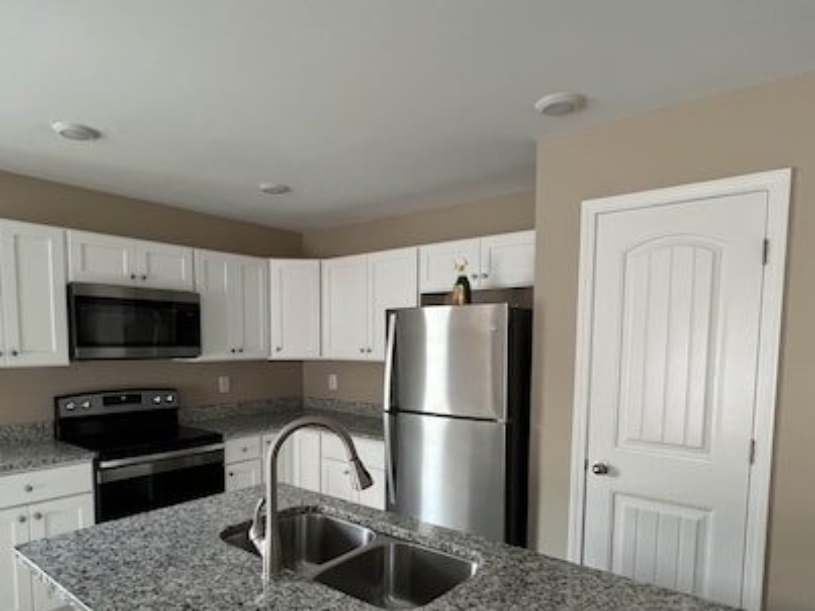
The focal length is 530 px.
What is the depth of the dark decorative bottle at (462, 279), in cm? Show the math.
Opposite edges: (462, 259), (461, 305)
Actual span ~ 26.1 cm
Span in the image = sqrt((462 - 461)**2 + (305 - 259)**2) = 46 px
Distance from the camera = focal length * actual span / span in the image = 530 * 26.1 / 46 = 300.7 cm
